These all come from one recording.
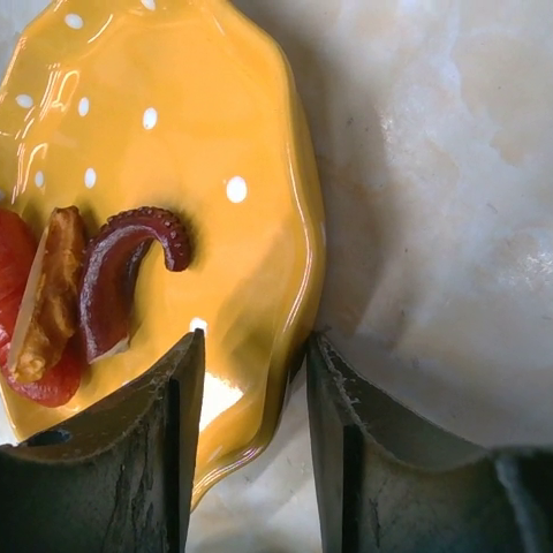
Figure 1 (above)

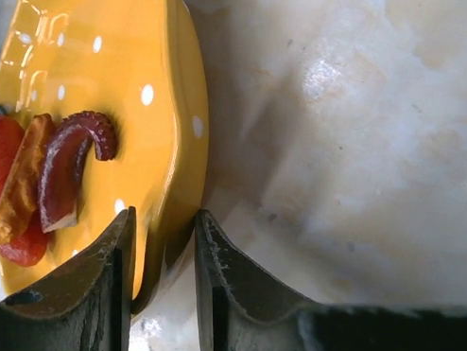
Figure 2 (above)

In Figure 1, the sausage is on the left.
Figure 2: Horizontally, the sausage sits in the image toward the left.
